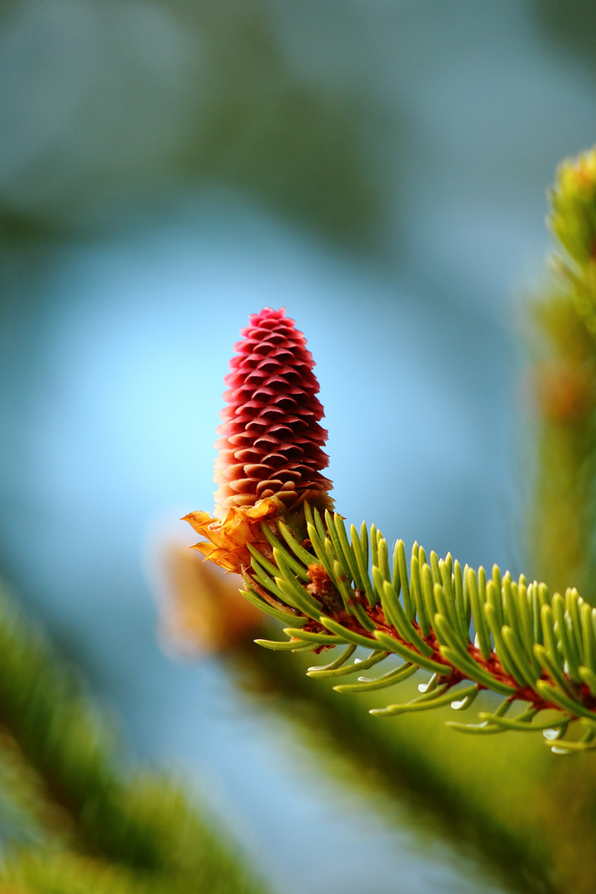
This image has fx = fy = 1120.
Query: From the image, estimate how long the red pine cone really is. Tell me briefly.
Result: Somewhere around 1.5 inches.
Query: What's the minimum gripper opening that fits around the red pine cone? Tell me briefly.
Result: Around 0.8 inches across.
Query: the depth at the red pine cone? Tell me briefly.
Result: About 9.1 inches from the camera.
